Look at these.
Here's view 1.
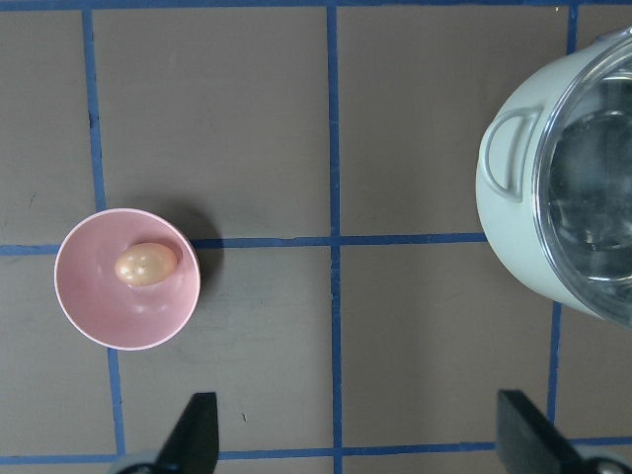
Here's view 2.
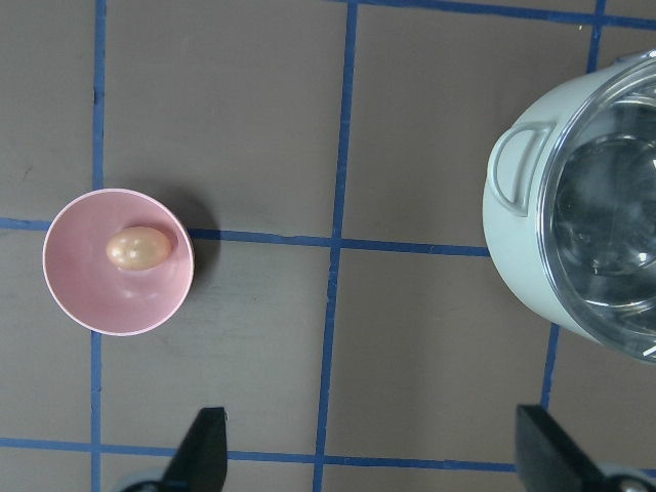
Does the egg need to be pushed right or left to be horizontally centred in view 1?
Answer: right
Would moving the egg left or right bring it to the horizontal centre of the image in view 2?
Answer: right
